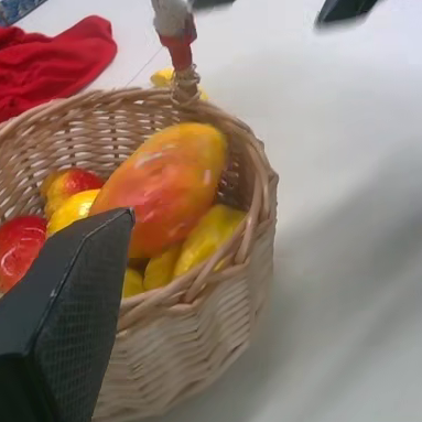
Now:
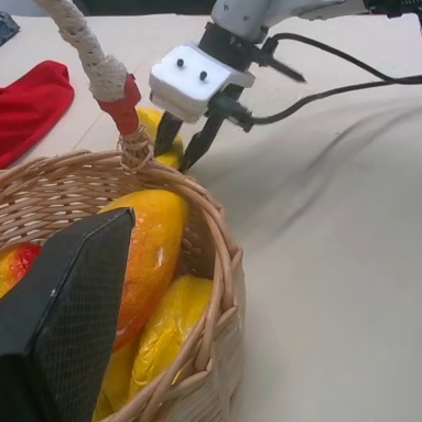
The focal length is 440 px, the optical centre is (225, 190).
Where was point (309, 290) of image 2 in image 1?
[329, 237]
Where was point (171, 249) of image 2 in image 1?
[214, 175]
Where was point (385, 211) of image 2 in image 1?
[407, 175]
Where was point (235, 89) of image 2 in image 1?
moved
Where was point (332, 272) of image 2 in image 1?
[352, 224]
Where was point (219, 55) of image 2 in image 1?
moved
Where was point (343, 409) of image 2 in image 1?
[352, 337]
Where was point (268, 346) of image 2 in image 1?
[288, 280]
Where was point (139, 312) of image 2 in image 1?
[183, 224]
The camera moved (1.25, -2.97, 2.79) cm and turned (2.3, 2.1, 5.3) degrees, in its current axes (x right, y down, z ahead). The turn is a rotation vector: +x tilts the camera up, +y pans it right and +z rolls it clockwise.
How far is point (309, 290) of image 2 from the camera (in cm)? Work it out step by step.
Match in image 1: (329, 237)
Lens distortion: small
Corrected for the turn = (329, 237) rotated by (-2.3, -2.1, -5.3) degrees = (317, 245)
Shift in y = 245 - 290 = -45 px
Pixels from centre = 245 - 190 = 55 px
Depth = (focal length · move down - pixels from centre · move ahead) / shift = (440 · (-2.97) - 55 · 2.79) / (-45) = (-1306.8 - 153.45) / (-45) = -1460.25 / (-45) = 32.5 cm
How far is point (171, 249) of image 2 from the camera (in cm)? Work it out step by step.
Match in image 1: (214, 175)
Lens distortion: small
Corrected for the turn = (214, 175) rotated by (-2.3, -2.1, -5.3) degrees = (197, 194)
Shift in y = 194 - 249 = -55 px
Pixels from centre = 194 - 190 = 4 px
Depth = (focal length · move down - pixels from centre · move ahead) / shift = (440 · (-2.97) - 4 · 2.79) / (-55) = (-1306.8 - 11.16) / (-55) = -1317.96 / (-55) = 24.0 cm
